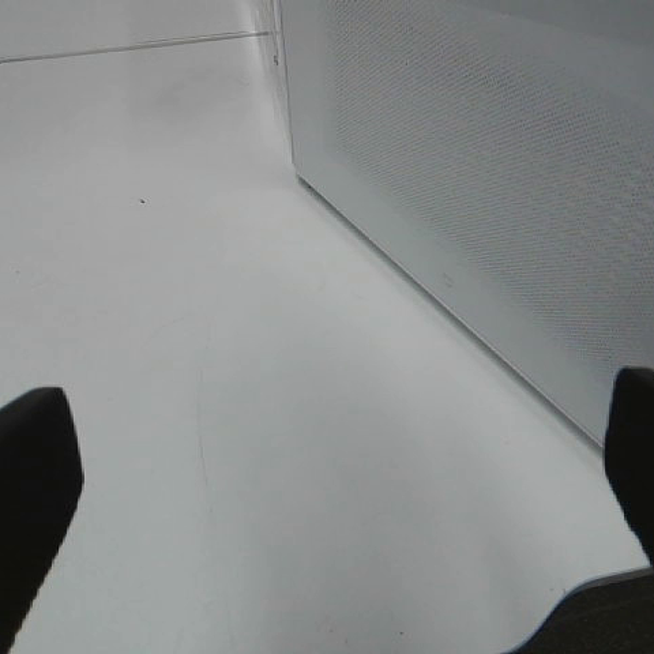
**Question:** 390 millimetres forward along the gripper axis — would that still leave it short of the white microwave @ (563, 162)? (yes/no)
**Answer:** No.

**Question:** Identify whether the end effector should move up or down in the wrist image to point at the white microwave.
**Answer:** Up.

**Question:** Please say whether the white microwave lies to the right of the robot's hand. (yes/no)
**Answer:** Yes.

